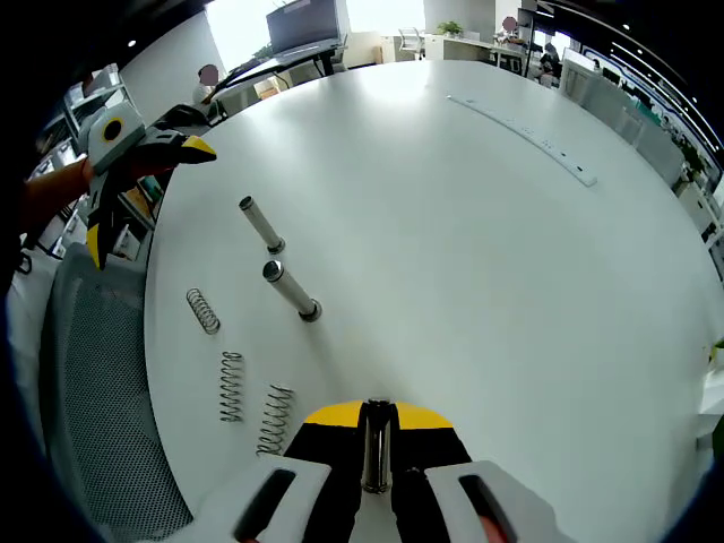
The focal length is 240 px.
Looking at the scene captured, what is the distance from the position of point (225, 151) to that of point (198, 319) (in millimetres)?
351

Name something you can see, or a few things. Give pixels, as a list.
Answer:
- dark screen (306, 23)

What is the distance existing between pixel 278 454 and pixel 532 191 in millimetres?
324

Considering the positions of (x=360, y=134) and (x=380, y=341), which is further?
(x=360, y=134)

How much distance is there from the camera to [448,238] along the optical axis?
0.18 metres

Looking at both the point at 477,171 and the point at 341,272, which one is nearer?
the point at 341,272

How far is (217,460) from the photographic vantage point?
0.12 metres

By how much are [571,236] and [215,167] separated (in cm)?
50.4

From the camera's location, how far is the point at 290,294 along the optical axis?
0.434 feet

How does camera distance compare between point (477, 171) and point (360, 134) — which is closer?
point (477, 171)

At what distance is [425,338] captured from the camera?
0.15m

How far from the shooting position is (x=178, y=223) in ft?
0.82

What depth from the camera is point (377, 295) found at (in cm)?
16.7

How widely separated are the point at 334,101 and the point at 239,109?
177.6 cm

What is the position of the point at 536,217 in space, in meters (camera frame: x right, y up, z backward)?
(0.157, 0.069, -0.183)

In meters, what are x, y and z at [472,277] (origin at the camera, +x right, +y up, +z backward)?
(0.073, 0.009, -0.165)

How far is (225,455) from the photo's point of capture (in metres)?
0.12

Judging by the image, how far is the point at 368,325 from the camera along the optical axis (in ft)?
0.52
